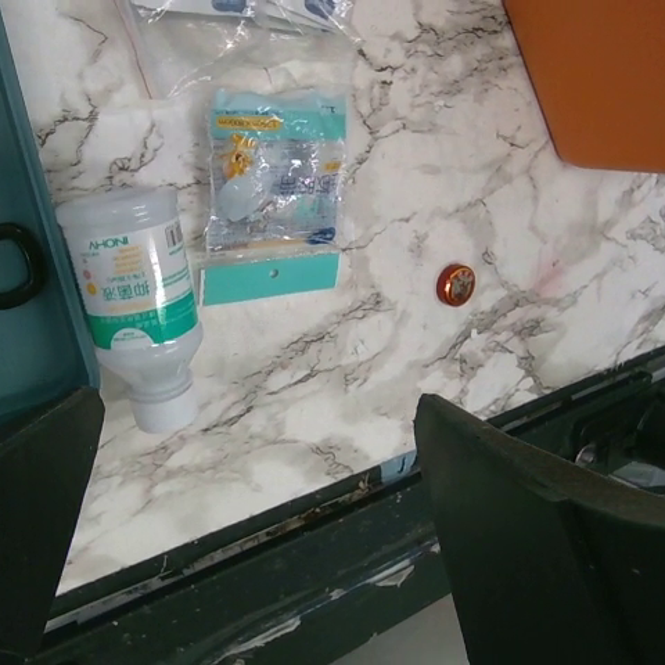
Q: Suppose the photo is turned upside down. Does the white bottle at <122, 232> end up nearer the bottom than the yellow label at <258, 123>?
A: No.
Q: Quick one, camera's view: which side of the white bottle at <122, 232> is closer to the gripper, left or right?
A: Right.
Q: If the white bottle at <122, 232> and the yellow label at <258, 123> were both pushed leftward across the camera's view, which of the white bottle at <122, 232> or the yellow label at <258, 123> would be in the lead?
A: The white bottle.
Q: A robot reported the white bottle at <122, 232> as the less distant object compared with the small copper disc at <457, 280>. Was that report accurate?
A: Yes.
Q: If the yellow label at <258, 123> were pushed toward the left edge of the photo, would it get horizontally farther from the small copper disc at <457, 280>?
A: Yes.
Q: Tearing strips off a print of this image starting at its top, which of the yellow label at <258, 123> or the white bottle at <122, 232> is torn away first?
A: The yellow label.
